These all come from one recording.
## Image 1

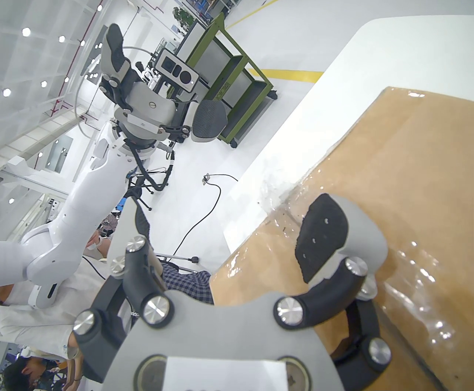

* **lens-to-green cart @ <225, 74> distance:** 1.51 m
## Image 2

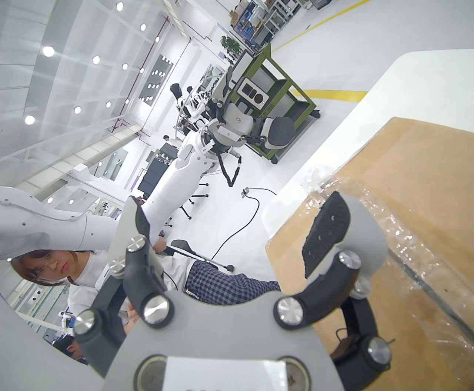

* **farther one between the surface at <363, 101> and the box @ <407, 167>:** the surface at <363, 101>
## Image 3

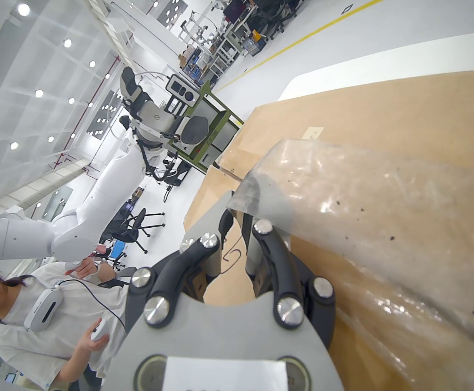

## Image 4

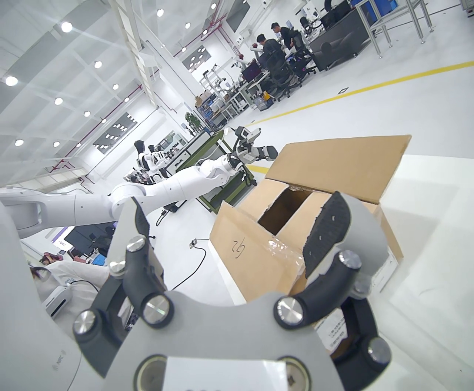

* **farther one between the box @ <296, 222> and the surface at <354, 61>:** the surface at <354, 61>
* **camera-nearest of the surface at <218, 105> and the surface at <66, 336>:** the surface at <66, 336>
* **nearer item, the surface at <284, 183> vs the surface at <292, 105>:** the surface at <284, 183>
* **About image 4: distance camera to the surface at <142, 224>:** 0.10 m
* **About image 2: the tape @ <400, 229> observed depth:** 0.14 m
